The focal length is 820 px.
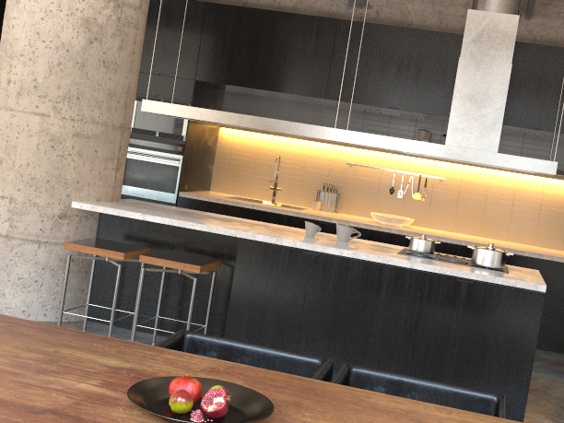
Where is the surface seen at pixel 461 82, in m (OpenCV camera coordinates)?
(1.29, -0.93, 5.77)

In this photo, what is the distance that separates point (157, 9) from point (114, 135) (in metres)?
2.89

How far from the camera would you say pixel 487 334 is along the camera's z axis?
5503 mm

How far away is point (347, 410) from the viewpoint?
2.71 metres

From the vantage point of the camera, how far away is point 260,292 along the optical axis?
5.91 metres

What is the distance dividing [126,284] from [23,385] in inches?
159

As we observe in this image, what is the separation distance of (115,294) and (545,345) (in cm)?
447

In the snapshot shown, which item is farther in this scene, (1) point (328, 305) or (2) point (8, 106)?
(2) point (8, 106)

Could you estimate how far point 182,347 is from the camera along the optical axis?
356 cm

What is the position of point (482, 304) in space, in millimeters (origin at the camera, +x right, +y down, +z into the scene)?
(1368, 636, 5508)

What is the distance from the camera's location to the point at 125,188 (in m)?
9.13

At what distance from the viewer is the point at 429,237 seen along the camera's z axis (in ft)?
27.3

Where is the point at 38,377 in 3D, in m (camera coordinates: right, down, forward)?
(-0.75, 0.51, 2.62)

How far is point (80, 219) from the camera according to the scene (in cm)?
645

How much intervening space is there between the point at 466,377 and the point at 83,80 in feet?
11.7

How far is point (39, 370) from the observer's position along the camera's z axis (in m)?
2.70

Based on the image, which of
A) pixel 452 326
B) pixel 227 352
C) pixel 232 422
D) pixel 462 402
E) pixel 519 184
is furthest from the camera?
pixel 519 184

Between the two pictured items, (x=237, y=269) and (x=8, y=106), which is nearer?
(x=237, y=269)

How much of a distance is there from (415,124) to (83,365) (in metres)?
7.02

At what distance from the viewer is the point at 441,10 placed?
9.20 meters

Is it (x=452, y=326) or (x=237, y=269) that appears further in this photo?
(x=237, y=269)

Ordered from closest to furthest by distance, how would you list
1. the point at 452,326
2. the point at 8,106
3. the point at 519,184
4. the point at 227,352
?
the point at 227,352 < the point at 452,326 < the point at 8,106 < the point at 519,184

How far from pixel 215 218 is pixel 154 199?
2.63 metres
